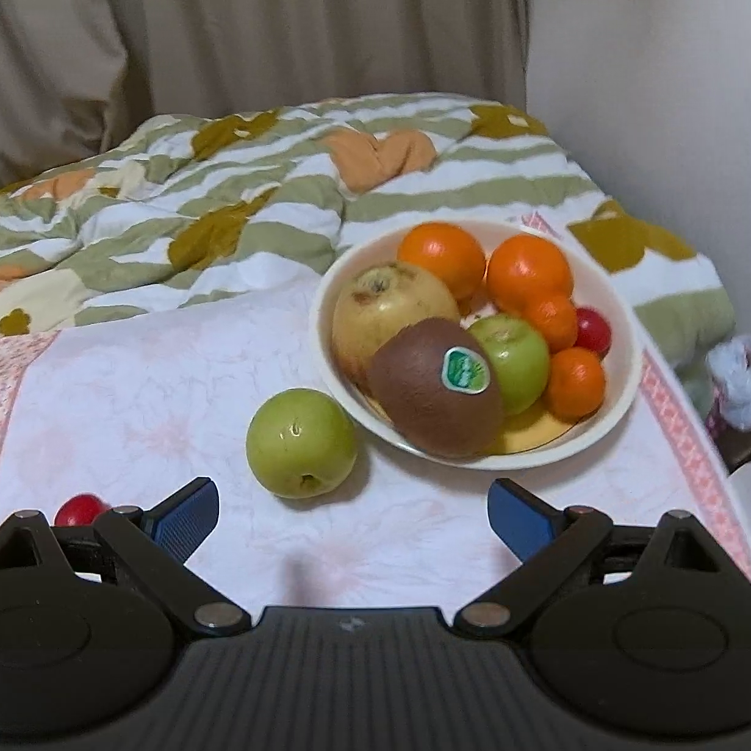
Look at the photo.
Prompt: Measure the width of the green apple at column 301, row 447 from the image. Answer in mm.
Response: 53

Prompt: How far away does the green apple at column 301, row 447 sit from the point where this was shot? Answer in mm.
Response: 204

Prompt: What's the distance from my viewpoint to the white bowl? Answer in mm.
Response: 271

